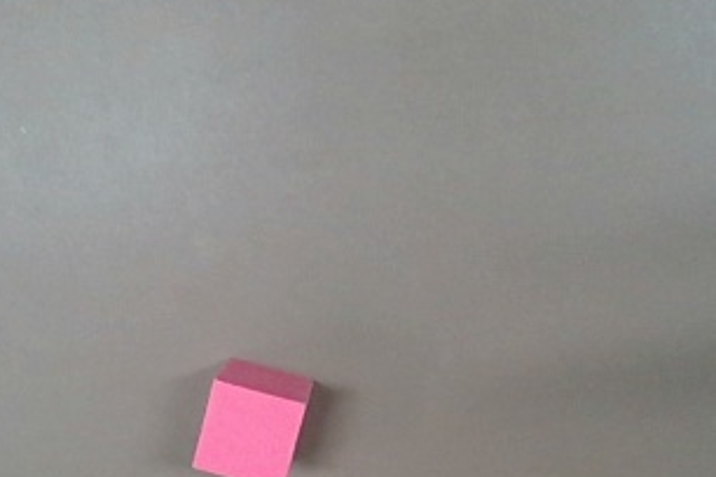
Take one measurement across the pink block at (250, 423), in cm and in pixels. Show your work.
Physical size ≈ 5.8 cm
Endpoints: (207, 411), (297, 436)
Apparent size = √((297 - 207)² + (436 - 411)²) = 93 px
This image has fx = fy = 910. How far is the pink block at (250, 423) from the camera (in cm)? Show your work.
Distance from the camera = focal length · physical size / apparent size = 910 · 5.8 / 93 = 56.8 cm
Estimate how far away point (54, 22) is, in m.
0.582
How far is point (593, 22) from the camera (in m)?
0.551
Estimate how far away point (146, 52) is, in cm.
58.1
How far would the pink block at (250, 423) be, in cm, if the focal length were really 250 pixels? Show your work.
Distance from the camera = focal length · physical size / apparent size = 250 · 5.8 / 93 = 15.6 cm
